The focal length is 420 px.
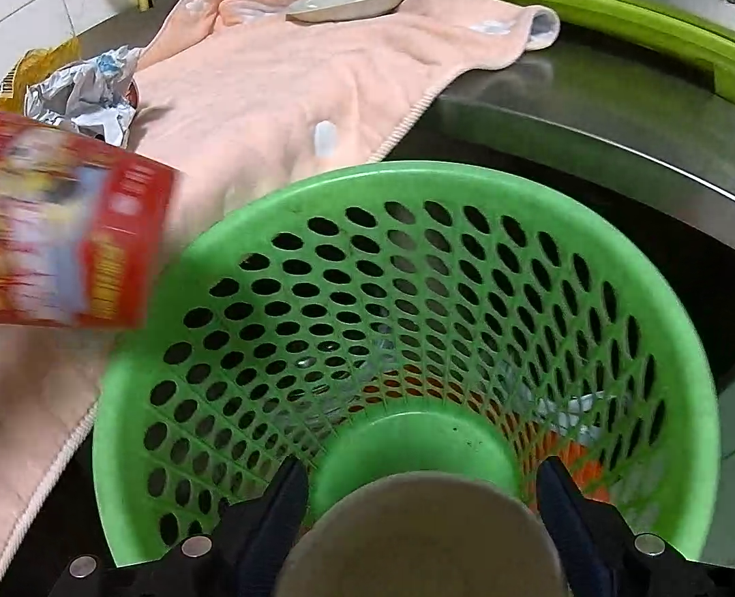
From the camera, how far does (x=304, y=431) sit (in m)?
0.33

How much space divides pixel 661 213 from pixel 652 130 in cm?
5.8

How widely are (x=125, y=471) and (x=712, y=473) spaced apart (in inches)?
8.98

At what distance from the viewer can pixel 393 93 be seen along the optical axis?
25.5 cm

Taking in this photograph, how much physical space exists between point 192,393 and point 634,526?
8.80 inches

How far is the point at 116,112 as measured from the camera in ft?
0.79

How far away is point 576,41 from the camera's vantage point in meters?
0.34

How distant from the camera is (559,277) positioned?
22.0cm

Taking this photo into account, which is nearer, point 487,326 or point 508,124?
point 508,124

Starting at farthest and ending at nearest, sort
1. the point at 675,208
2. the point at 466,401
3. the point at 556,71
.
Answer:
the point at 466,401 → the point at 556,71 → the point at 675,208

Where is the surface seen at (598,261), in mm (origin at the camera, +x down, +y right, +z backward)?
(-22, 117, -192)

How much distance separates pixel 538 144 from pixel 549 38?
16.8 cm

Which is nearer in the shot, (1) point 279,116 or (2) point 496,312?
(1) point 279,116

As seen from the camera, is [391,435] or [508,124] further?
[391,435]

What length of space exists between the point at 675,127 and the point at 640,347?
16.8cm

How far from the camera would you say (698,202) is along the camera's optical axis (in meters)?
0.17

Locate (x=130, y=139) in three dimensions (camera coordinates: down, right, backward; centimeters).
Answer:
(-13.1, -18.9, -27.9)

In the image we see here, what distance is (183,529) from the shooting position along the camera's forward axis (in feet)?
0.50

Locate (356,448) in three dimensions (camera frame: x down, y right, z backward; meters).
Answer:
(0.138, -0.012, -0.372)

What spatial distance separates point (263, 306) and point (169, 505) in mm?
134

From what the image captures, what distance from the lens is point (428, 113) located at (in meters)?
0.26

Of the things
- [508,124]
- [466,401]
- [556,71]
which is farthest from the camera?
[466,401]

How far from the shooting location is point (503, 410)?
1.079 ft
